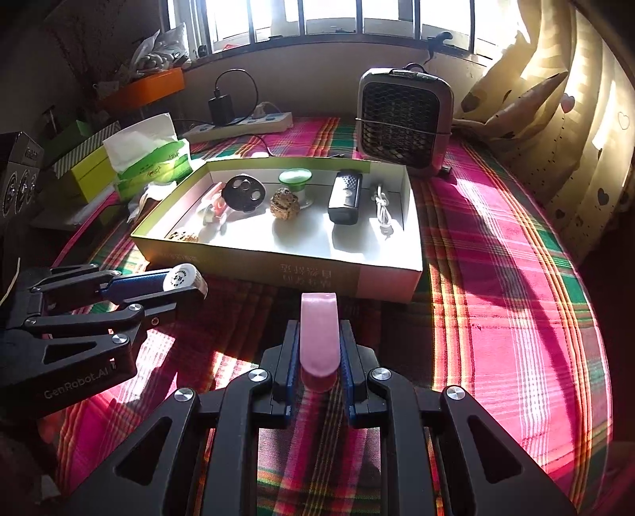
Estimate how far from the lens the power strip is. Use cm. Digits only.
41

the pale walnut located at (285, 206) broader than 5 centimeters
no

